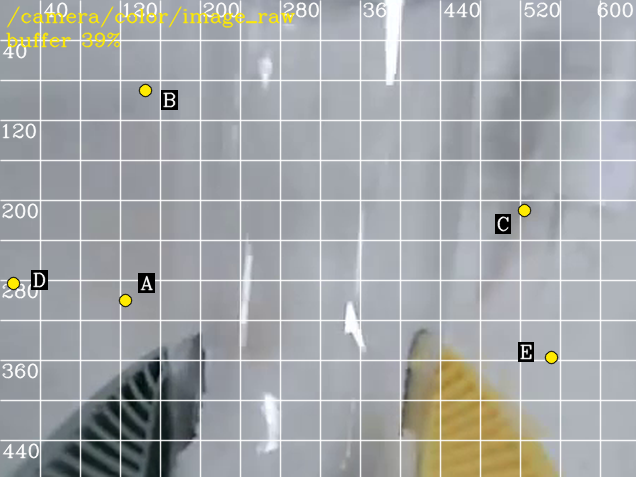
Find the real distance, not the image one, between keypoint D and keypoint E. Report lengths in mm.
132 mm

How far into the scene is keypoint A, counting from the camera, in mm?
152 mm

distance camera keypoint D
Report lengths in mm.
150 mm

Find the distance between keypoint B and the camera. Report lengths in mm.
149 mm

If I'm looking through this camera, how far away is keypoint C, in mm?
160 mm

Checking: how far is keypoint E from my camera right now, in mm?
163 mm

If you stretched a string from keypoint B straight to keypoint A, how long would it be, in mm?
50 mm

